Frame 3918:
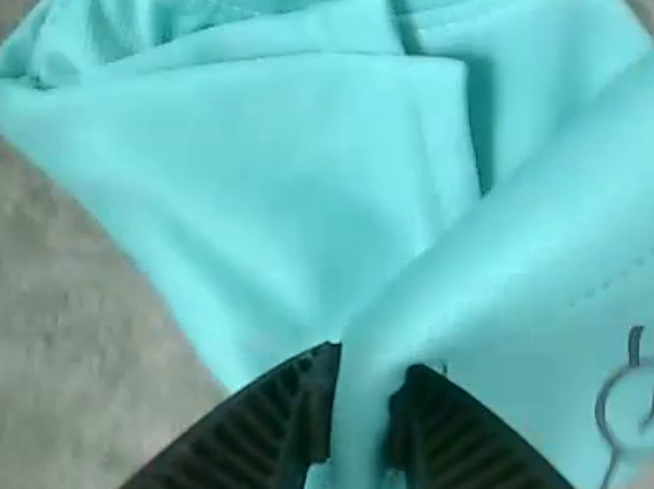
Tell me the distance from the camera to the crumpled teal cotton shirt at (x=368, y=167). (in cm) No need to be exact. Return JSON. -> {"answer_cm": 16}
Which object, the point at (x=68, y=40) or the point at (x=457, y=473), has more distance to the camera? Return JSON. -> {"answer": "point at (x=68, y=40)"}
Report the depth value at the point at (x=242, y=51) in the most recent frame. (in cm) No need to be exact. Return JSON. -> {"answer_cm": 16}
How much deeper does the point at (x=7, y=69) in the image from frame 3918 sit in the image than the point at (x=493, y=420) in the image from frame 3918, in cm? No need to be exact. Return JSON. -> {"answer_cm": 6}
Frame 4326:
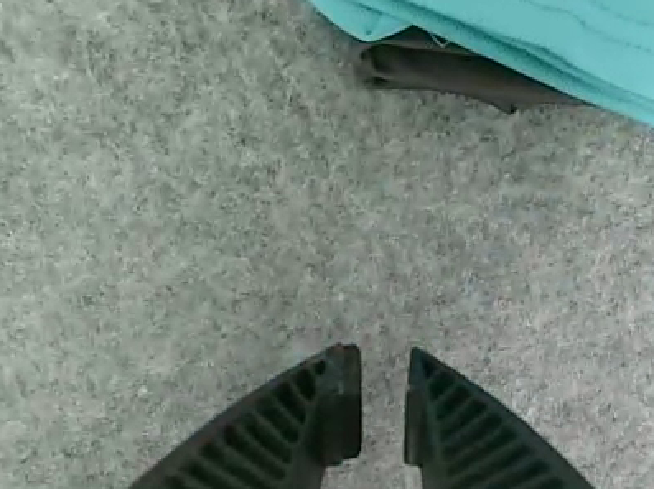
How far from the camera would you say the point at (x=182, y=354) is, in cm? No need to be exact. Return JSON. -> {"answer_cm": 25}
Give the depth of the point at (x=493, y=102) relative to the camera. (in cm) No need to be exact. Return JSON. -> {"answer_cm": 22}
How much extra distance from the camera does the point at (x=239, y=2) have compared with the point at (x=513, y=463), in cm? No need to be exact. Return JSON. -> {"answer_cm": 13}
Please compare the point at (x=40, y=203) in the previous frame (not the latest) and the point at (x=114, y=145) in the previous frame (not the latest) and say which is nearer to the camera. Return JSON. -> {"answer": "point at (x=114, y=145) in the previous frame (not the latest)"}
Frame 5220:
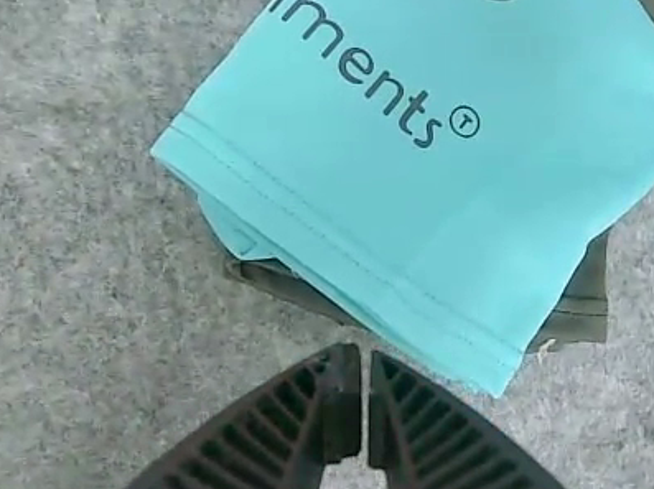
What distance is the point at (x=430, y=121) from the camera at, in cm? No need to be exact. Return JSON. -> {"answer_cm": 26}
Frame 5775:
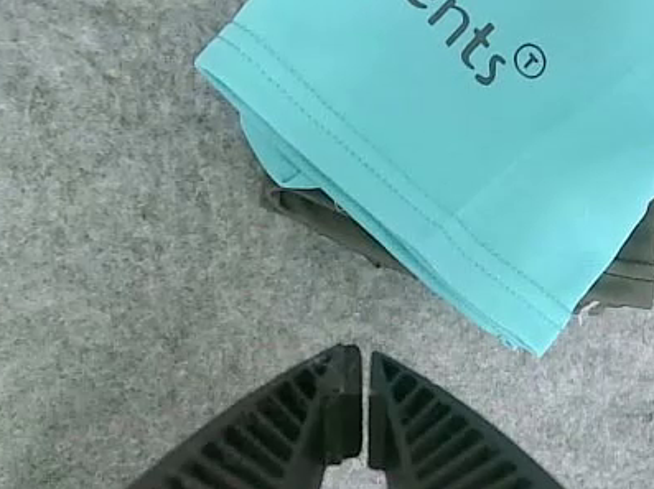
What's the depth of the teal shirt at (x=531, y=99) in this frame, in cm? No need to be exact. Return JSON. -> {"answer_cm": 24}
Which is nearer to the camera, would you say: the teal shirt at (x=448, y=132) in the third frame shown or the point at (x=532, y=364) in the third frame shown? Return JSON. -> {"answer": "teal shirt at (x=448, y=132) in the third frame shown"}
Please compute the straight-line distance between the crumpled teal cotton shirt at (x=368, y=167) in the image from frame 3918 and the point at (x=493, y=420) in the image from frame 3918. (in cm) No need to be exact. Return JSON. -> {"answer_cm": 7}
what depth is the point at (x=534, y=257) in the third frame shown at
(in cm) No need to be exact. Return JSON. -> {"answer_cm": 25}
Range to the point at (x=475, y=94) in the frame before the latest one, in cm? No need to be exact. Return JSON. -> {"answer_cm": 27}
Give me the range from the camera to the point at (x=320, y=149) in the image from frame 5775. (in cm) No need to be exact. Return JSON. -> {"answer_cm": 22}
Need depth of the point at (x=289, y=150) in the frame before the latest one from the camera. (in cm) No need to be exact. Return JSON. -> {"answer_cm": 25}
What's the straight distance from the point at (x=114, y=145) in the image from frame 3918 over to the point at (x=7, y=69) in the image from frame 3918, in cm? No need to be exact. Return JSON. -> {"answer_cm": 3}
